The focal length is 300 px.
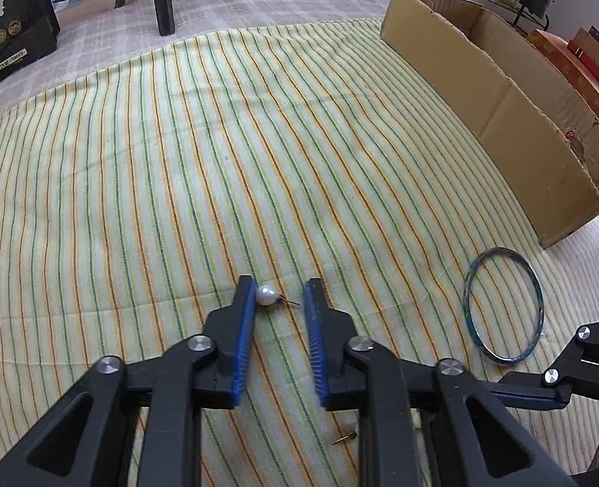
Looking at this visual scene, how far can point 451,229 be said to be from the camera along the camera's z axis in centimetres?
15.0

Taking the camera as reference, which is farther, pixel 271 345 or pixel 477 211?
pixel 477 211

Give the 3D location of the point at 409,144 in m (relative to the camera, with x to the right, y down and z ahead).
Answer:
(0.069, -0.059, 0.169)

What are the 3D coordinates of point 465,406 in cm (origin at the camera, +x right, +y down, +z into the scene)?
(3.9, 3.9, 5.5)

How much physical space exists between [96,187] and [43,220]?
0.121 feet

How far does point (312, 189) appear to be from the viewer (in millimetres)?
145

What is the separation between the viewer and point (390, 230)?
142 millimetres

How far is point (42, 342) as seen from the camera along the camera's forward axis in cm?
9.1

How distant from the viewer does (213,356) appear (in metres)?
0.07

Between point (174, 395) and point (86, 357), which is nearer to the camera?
point (174, 395)

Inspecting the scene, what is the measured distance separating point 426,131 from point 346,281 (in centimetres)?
12.3

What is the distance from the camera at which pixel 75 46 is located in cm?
18.1

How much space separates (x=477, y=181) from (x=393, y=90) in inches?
3.58

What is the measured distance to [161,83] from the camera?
162 millimetres

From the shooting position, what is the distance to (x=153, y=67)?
170 mm

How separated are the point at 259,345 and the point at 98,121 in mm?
159

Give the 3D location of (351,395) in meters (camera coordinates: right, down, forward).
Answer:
(0.014, 0.039, 0.068)

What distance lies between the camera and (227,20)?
21.5 cm

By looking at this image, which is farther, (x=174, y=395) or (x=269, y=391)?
(x=269, y=391)

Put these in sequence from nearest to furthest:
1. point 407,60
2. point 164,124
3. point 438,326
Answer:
point 438,326 → point 164,124 → point 407,60

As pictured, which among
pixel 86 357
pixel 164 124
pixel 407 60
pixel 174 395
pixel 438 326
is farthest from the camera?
pixel 407 60

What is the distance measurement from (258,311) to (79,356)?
80mm
